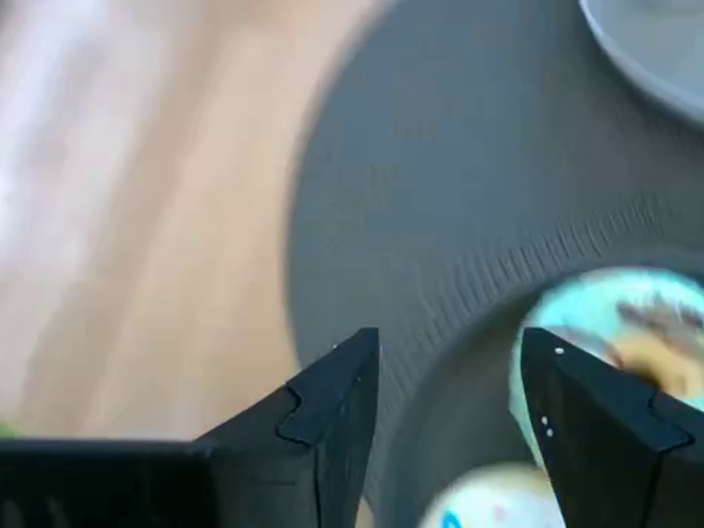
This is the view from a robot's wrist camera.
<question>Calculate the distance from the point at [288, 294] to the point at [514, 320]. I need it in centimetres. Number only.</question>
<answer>11.2</answer>
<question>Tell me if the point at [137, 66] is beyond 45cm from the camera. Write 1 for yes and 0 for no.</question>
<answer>0</answer>
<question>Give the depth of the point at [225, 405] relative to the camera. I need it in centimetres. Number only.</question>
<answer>24.1</answer>
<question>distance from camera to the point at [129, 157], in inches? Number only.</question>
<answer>12.2</answer>
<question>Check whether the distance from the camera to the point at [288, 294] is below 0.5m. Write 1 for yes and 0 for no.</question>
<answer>1</answer>
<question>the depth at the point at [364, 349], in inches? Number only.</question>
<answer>3.6</answer>
